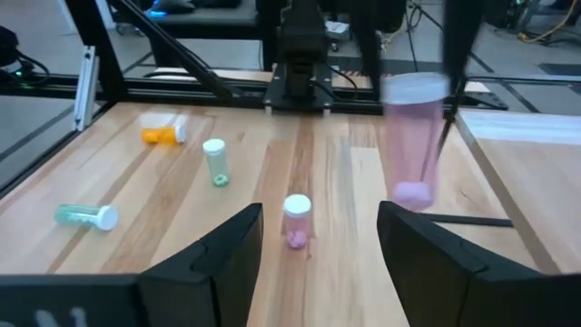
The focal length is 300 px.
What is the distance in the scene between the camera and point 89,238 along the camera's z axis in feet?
1.073

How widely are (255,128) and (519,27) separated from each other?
470.3 centimetres

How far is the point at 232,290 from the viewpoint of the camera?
7.1 cm

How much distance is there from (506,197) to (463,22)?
0.419 feet

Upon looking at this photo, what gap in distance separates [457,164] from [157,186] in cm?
43.2

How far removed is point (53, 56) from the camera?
2.898 metres

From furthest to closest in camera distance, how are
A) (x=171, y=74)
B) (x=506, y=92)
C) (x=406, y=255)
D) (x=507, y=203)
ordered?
(x=506, y=92)
(x=171, y=74)
(x=507, y=203)
(x=406, y=255)

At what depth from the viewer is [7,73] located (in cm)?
58.3

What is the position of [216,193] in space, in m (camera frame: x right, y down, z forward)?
(-0.102, 0.037, 0.386)

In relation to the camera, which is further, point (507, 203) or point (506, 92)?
point (506, 92)

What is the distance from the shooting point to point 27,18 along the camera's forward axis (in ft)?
12.536

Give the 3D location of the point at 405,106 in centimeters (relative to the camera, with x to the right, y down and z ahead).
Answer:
(4.6, -2.4, 12.1)

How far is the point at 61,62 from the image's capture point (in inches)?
110.45

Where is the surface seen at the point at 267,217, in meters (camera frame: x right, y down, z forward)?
(-0.033, 0.064, 0.355)

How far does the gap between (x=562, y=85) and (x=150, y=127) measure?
3.567m

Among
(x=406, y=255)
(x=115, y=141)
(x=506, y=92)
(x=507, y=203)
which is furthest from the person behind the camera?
(x=506, y=92)

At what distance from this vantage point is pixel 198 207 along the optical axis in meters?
0.366

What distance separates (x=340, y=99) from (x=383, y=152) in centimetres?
15.4

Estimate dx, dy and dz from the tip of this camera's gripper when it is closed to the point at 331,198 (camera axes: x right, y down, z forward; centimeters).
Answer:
(3.8, 2.5, 27.1)

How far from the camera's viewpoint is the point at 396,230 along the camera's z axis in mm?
89

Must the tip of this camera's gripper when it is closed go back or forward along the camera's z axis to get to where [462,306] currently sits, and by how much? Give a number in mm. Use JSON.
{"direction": "back", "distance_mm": 49}

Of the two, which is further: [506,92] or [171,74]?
[506,92]

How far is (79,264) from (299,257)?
0.229m

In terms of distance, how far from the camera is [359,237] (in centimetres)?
33.4

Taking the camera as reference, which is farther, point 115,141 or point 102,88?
point 102,88

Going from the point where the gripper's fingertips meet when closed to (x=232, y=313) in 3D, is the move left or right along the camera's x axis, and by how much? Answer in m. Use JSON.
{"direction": "left", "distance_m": 0.026}

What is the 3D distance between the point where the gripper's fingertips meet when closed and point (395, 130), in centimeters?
5.6
